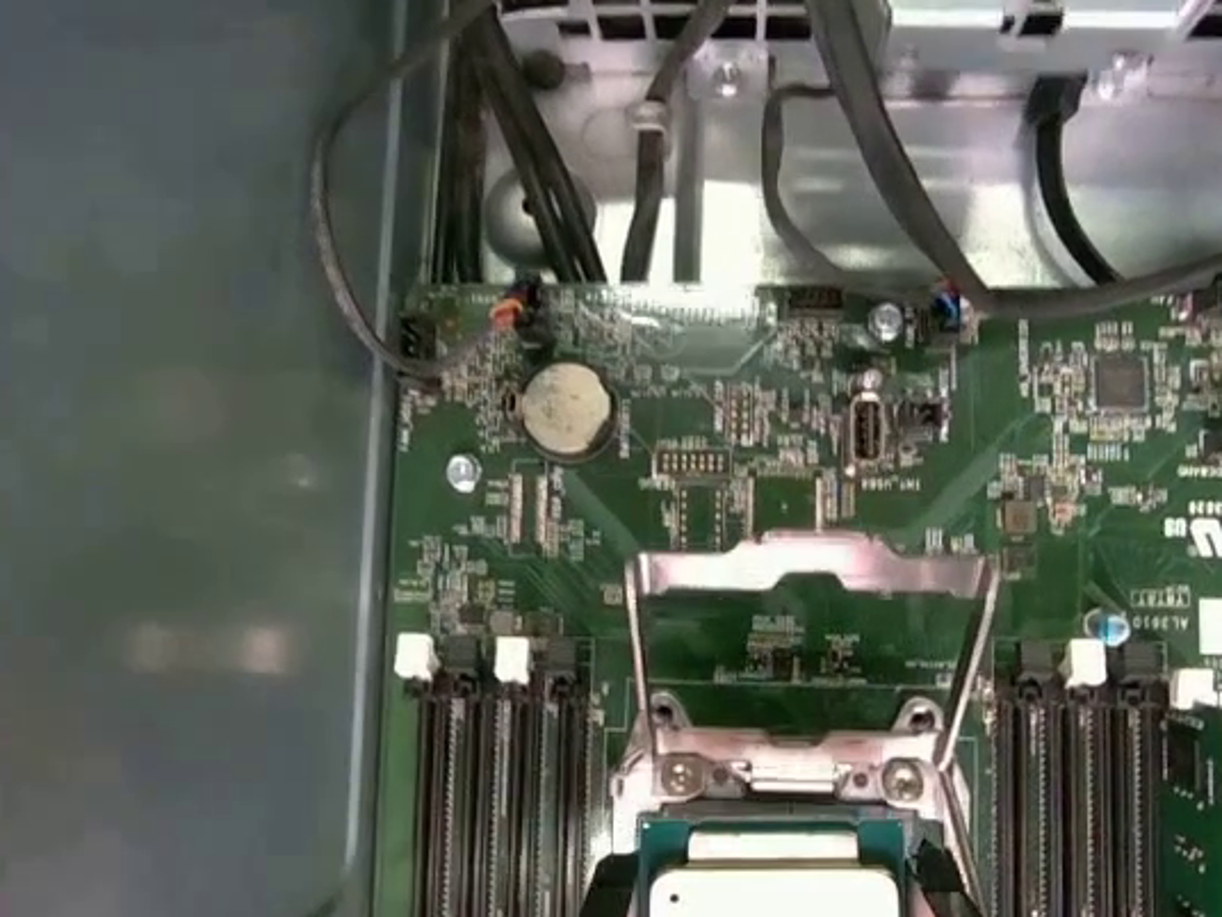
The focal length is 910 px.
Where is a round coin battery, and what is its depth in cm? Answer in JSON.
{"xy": [566, 409], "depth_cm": 19.8}
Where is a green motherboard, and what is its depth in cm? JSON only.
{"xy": [1072, 468], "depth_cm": 19.8}
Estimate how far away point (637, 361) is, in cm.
20.4
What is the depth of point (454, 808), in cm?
19.5
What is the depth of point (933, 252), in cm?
16.5
